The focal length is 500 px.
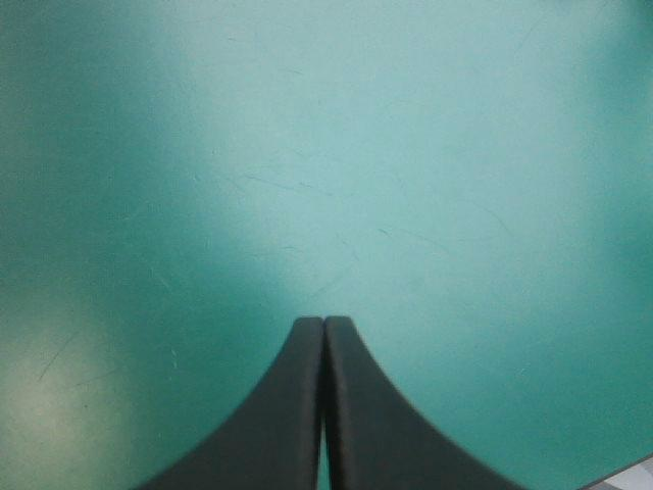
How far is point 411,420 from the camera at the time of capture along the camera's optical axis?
76 millimetres

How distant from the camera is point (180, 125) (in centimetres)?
31.5

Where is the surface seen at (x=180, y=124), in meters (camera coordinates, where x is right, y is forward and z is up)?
(-0.088, 0.315, 0.060)

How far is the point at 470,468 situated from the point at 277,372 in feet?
0.126

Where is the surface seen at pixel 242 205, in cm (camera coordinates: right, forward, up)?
(-5.0, 31.3, 0.9)

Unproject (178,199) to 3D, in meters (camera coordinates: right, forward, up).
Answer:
(-0.088, 0.310, 0.012)

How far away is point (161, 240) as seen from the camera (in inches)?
11.97

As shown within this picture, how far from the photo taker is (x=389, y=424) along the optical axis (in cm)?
7.4

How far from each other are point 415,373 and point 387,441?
10.11 inches

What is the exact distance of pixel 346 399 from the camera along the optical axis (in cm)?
8.1

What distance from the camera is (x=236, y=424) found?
74mm

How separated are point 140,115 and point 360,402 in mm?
277

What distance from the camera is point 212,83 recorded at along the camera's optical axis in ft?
1.047

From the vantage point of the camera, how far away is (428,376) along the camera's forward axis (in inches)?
12.32

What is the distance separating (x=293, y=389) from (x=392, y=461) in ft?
0.080

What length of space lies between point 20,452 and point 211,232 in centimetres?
16.1

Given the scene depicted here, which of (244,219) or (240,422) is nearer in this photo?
(240,422)

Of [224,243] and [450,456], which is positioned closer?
[450,456]

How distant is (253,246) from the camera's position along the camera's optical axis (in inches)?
12.20
